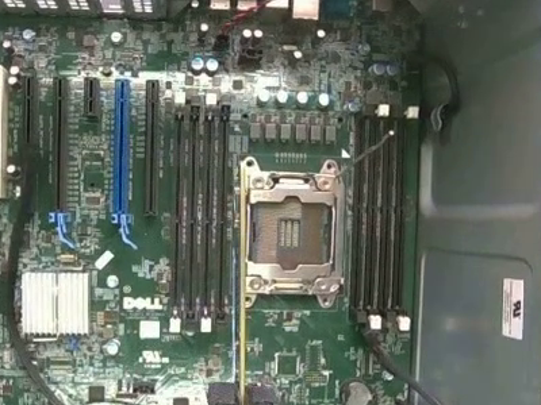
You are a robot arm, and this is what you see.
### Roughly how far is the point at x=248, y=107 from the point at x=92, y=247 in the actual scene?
144 millimetres

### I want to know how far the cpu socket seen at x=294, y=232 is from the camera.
374 millimetres

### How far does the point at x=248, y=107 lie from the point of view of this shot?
373 millimetres

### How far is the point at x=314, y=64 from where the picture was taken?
383 millimetres

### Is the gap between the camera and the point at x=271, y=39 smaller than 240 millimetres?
No

